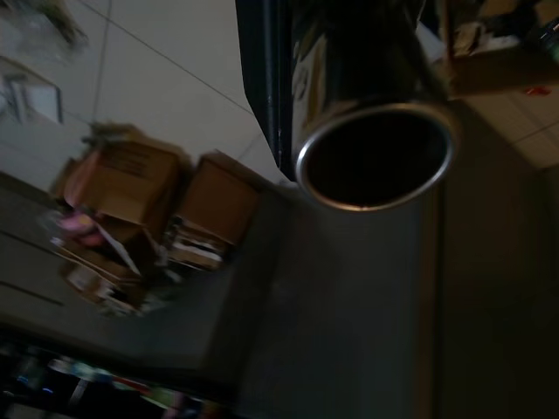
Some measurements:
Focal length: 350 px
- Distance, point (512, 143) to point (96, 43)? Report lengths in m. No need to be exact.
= 1.15
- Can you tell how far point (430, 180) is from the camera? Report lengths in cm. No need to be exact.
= 7
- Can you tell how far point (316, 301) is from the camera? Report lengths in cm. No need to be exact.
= 84
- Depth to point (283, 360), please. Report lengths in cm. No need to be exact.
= 83
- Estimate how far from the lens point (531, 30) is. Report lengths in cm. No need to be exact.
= 63
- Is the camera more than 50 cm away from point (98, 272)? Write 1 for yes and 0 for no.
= 1
